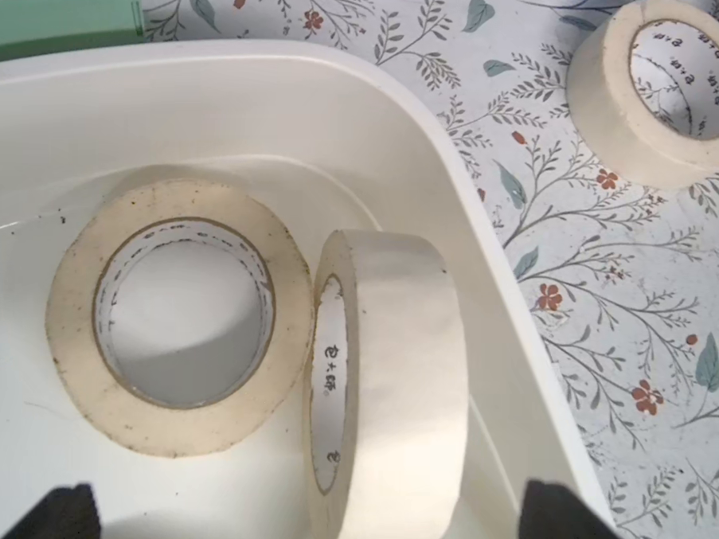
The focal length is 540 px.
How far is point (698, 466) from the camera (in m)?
0.302
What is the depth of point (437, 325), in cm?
17.8
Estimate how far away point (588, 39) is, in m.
0.365
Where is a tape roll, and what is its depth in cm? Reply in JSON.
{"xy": [655, 78], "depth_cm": 38.1}
